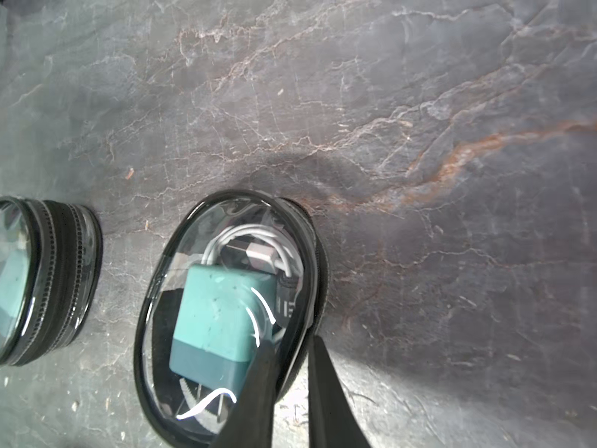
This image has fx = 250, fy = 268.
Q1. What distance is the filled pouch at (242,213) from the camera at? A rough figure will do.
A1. About 11 centimetres.

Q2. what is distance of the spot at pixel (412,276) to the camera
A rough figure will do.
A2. About 12 centimetres.

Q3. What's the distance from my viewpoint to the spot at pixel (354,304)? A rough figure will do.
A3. About 13 centimetres.

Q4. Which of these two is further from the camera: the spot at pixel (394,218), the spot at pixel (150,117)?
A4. The spot at pixel (150,117).

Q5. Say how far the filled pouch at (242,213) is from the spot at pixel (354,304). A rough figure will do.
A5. About 7 centimetres.

